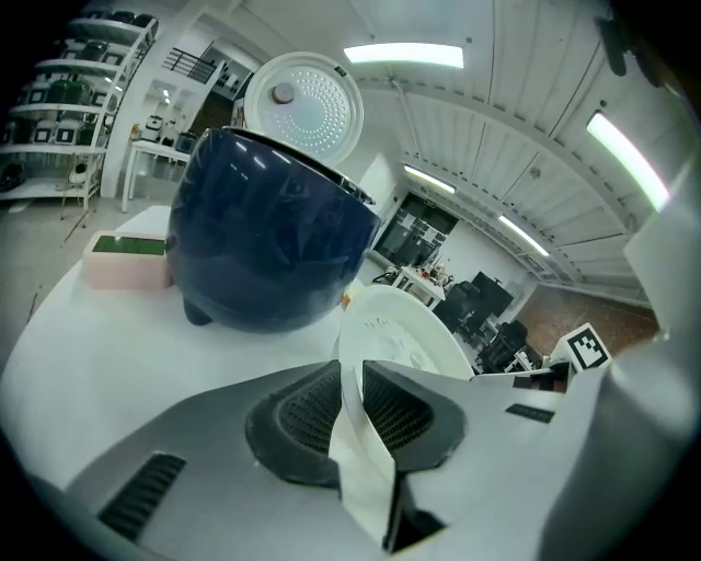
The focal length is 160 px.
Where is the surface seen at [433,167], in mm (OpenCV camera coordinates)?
(1759, -2462, 2967)

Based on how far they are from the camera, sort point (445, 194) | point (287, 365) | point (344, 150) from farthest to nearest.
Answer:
point (445, 194) → point (344, 150) → point (287, 365)

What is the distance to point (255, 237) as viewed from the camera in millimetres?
118

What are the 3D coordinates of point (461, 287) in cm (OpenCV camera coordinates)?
(174.0, 11.7, 234.9)

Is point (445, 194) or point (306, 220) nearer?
point (306, 220)

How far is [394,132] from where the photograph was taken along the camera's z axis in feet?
8.336

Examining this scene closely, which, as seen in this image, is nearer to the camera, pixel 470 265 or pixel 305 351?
pixel 305 351

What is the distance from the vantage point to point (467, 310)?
2197 millimetres

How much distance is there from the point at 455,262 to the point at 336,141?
196.16 inches

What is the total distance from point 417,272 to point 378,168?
97.15 inches

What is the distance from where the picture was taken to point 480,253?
3960mm

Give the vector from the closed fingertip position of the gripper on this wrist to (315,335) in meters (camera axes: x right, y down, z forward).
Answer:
(-0.070, 0.042, 0.163)

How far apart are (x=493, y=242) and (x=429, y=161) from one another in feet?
9.393

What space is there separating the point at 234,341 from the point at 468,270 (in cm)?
529.4

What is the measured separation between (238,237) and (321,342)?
0.697 feet

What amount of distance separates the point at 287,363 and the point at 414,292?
3624 millimetres

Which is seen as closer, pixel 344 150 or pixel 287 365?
pixel 287 365

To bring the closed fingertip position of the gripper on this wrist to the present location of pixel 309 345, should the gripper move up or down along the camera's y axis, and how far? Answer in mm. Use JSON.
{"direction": "down", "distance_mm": 50}

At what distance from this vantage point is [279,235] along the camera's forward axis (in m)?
0.126

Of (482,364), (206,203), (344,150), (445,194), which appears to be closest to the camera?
(206,203)

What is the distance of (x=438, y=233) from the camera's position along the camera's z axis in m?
4.375

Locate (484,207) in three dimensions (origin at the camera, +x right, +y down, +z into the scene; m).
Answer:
(3.115, -1.712, 3.089)

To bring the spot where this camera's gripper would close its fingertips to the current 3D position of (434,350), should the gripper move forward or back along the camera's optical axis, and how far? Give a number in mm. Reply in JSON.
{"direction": "forward", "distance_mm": 91}

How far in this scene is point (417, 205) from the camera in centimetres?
450.7

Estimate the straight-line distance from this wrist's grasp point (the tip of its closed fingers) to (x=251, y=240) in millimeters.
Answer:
123

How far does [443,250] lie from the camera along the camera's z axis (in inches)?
173.17

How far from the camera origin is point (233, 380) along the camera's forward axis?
0.142 meters
